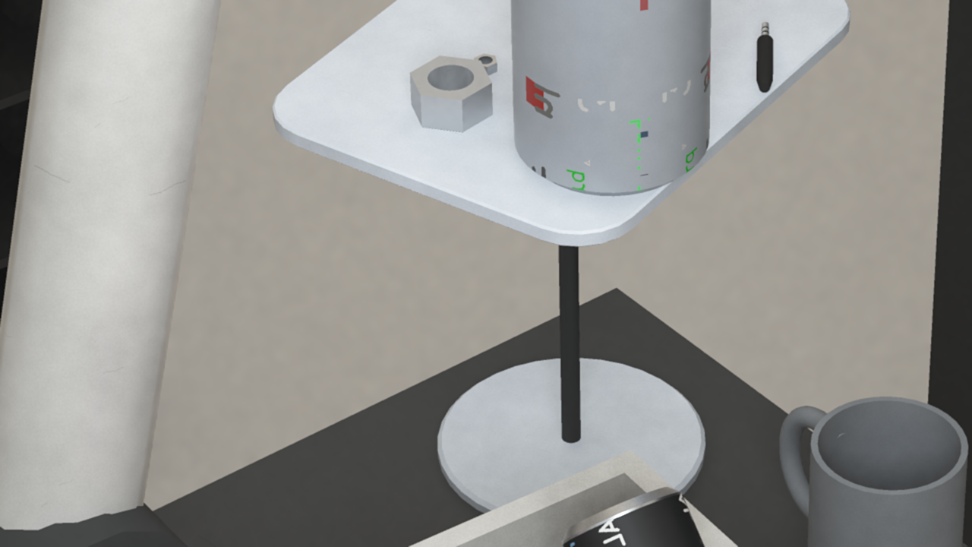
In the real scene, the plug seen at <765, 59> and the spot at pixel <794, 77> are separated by 2 cm, point to point.
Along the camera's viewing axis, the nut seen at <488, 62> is 175 cm out.
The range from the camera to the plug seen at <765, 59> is 173 cm.
